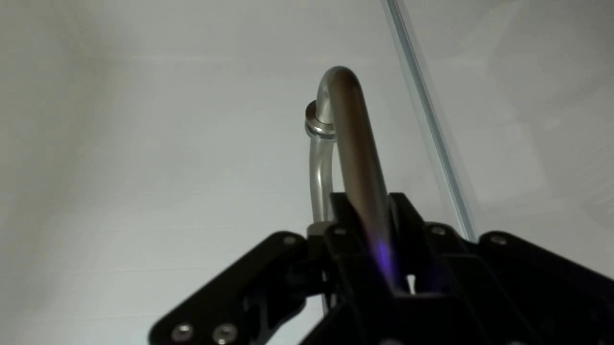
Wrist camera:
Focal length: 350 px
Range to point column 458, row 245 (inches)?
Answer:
Its depth is about 4.7 in.
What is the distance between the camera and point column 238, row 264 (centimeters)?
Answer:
Close to 10.4 cm.
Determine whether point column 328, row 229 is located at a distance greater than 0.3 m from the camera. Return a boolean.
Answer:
False
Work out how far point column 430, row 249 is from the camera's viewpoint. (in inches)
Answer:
It's 4.6 in away.
